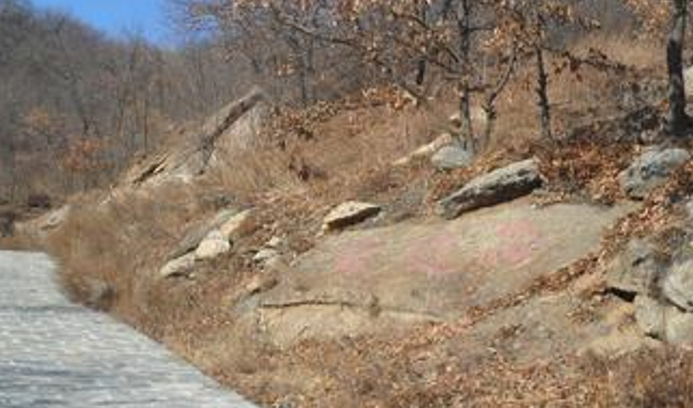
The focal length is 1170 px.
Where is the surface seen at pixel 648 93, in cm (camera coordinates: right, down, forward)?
(381, -140, 1500)

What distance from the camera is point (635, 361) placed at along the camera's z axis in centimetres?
743

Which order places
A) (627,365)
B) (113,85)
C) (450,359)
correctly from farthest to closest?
(113,85)
(450,359)
(627,365)

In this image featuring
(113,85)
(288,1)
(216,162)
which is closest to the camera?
(288,1)

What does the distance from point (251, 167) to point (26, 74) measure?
42.2 m

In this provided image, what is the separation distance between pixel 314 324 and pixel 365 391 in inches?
96.4

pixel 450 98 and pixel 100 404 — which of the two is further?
pixel 450 98

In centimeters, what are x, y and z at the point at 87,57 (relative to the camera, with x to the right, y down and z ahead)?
(-1176, -666, 5262)

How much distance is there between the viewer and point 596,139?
12.6m

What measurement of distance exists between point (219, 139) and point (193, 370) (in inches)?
535

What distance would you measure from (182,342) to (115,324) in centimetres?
191

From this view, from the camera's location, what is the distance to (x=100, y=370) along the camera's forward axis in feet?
33.6

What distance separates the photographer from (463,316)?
9.92 metres

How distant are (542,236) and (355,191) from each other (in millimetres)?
4248

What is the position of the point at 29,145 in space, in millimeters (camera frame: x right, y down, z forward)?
(-12613, -2311, 46073)

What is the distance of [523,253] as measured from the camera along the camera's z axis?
1033 cm

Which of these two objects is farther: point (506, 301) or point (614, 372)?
point (506, 301)

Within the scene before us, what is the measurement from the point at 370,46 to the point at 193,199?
4.43 m

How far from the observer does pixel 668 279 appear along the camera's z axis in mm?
7890

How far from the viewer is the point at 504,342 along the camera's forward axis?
8949 mm

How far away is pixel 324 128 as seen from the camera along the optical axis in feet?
62.9

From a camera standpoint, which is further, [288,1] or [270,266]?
[288,1]

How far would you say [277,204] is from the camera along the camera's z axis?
15.6 metres
